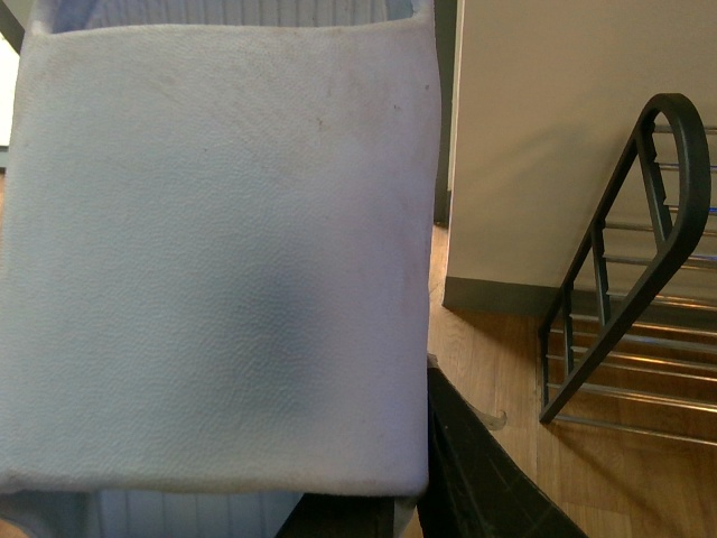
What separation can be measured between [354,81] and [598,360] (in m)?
0.514

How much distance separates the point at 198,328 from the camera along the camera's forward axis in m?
0.061

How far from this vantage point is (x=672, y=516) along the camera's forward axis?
0.623 m

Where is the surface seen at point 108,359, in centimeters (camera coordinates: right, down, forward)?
(-3.4, 1.2, 6.1)

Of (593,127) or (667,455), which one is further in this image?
(667,455)

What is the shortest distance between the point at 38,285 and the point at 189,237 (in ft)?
0.077

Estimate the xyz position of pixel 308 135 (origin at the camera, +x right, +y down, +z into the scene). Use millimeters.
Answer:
(-7, -21, 66)

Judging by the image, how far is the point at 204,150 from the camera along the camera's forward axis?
2.50 inches

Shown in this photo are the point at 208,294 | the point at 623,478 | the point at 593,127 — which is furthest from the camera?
the point at 623,478

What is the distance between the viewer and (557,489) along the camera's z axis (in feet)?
2.145

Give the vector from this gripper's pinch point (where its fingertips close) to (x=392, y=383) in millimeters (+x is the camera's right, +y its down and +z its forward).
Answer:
(-4, -5, -34)

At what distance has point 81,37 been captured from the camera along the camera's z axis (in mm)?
68

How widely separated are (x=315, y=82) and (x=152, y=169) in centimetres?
2.7

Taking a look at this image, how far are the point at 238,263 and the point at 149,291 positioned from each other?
0.51 inches

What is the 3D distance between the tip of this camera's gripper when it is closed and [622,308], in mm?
386

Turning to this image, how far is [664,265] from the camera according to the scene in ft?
1.138

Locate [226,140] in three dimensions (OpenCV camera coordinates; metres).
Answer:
(-0.019, -0.019, 0.064)

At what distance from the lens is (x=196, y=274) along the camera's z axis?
6.2cm

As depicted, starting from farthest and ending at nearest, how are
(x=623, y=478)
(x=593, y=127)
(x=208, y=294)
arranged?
1. (x=623, y=478)
2. (x=593, y=127)
3. (x=208, y=294)

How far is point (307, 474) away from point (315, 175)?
0.042m

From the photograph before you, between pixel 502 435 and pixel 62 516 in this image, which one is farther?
pixel 502 435

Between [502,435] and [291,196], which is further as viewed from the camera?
[502,435]

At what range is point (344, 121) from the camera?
0.221ft

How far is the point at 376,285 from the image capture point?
0.068 meters

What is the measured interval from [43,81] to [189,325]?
1.77 inches

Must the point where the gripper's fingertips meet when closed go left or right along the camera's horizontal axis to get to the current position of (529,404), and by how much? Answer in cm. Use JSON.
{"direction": "right", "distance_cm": 27.1}

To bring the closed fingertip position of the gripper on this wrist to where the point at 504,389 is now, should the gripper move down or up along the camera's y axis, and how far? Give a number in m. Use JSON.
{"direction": "down", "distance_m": 0.168}
